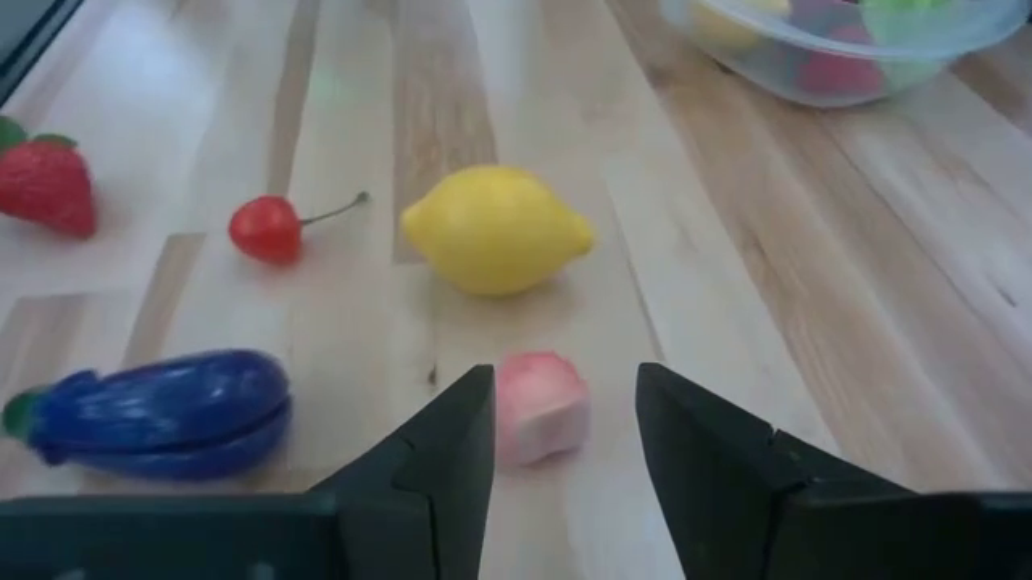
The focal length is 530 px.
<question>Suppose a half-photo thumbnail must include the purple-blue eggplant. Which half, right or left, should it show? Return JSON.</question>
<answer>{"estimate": "left"}</answer>
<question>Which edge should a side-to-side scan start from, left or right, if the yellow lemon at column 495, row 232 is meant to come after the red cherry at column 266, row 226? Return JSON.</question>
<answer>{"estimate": "left"}</answer>
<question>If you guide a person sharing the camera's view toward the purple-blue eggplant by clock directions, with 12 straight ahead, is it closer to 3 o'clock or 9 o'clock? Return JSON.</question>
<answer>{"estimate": "9 o'clock"}</answer>
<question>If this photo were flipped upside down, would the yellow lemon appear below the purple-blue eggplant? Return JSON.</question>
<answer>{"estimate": "yes"}</answer>
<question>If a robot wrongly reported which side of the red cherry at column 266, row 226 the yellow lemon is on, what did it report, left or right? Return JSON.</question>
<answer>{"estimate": "left"}</answer>
